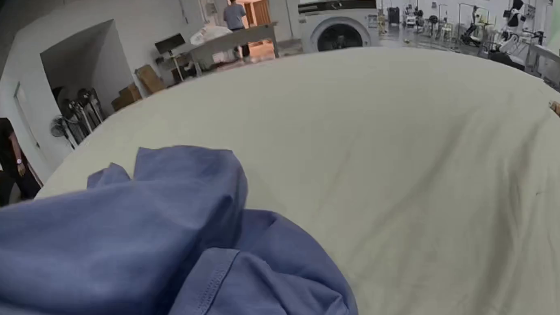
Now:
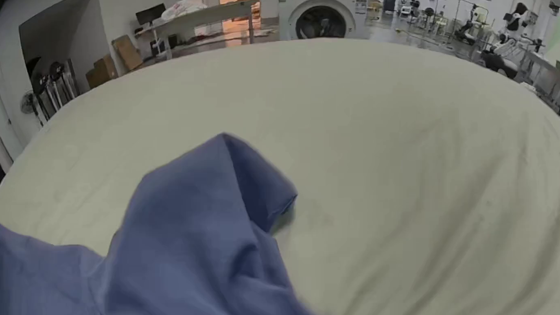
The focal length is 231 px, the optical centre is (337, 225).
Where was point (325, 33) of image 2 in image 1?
[340, 48]
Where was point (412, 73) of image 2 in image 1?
[428, 63]
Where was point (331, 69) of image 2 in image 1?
[372, 63]
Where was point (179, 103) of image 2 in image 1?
[267, 83]
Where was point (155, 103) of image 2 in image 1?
[242, 86]
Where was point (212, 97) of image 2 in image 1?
[295, 79]
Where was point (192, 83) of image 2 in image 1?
[268, 75]
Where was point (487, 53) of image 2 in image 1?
[494, 52]
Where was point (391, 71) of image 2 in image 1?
[414, 62]
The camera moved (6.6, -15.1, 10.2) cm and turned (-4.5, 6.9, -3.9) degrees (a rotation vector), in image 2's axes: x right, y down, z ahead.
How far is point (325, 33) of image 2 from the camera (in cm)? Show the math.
In image 1: (340, 48)
Lens distortion: too large to triangulate
Depth by eye ≈ 130.1 cm
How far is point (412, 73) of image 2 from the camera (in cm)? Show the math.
In image 1: (428, 63)
Lens distortion: too large to triangulate
Depth by eye ≈ 34.7 cm
